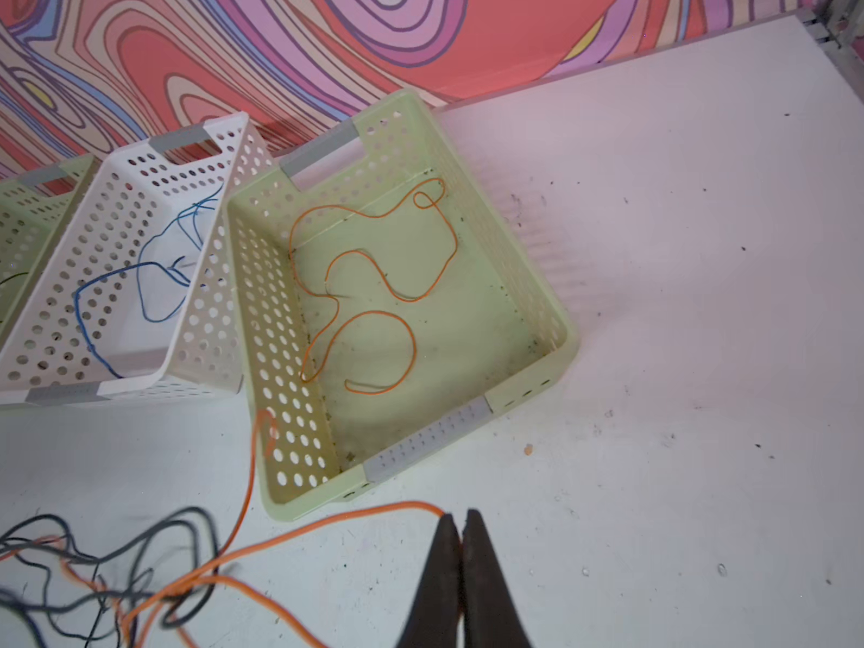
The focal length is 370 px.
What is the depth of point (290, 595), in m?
0.271
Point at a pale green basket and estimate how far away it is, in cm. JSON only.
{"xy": [495, 334], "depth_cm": 30.9}
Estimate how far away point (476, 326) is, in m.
0.316
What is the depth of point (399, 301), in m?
0.347
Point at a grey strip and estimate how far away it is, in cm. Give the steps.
Pixel: (445, 431)
Opposite edges: (366, 476), (489, 406)
Size in pixels = sqrt((489 - 366)^2 + (476 - 406)^2) = 142 px
Real size ≈ 7.9 cm
Distance from the camera = focal length * real size / size in pixels = 370 * 7.9 / 142 = 20.6 cm
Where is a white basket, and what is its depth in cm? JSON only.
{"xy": [177, 359], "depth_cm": 29.0}
